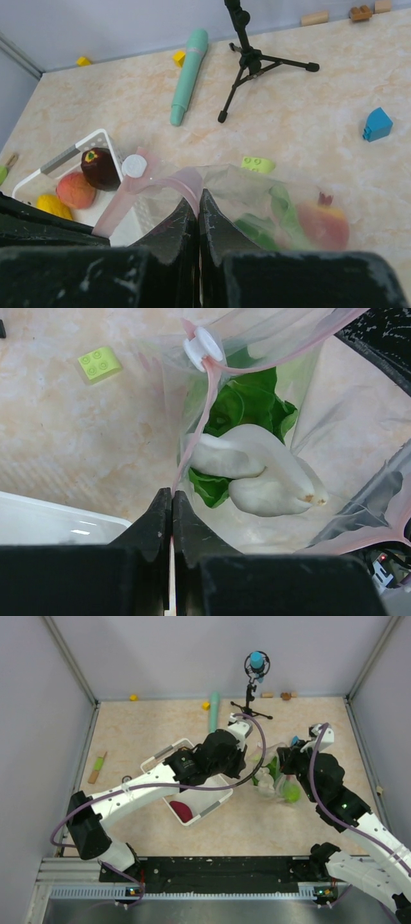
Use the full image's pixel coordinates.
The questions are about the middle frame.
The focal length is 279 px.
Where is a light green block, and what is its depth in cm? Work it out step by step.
Location: (100, 364)
Edge pixels: (84, 371), (115, 356)
Apparent size = sqrt((115 - 84)**2 + (371 - 356)**2) = 34 px
Actual size ~ 4.6 cm
Depth = focal length * actual size / apparent size = 279 * 4.6 / 34 = 37.7 cm
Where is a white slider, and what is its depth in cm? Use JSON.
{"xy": [202, 345], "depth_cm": 11.5}
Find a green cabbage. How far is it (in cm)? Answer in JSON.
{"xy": [246, 404], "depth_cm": 22.9}
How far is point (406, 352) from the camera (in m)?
0.10
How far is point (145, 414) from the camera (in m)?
0.38
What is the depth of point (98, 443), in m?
0.36
